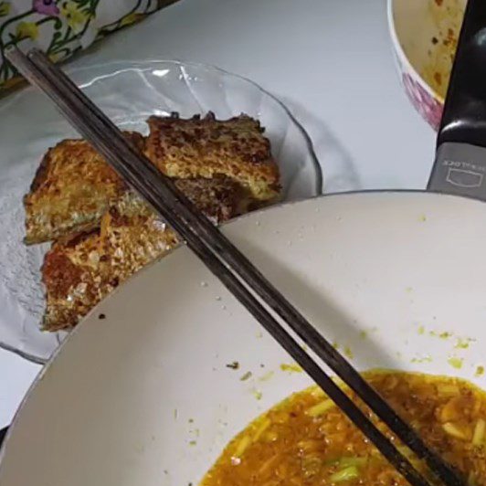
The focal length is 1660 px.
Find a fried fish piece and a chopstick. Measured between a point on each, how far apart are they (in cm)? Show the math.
Fried fish piece: pixel (121, 248), depth ≈ 66.9 cm
Chopstick: pixel (262, 291), depth ≈ 59.0 cm
Difference in the image plane ≈ 6.4 cm
Depth difference = 66.9 − 59.0 = 7.9 cm
Distance = √(difference in the image plane² + depth difference²) = √(6.4² + 7.9²) = 10.2 cm
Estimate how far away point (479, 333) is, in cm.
65.8
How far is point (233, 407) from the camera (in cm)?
66.2
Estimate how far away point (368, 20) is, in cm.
78.0
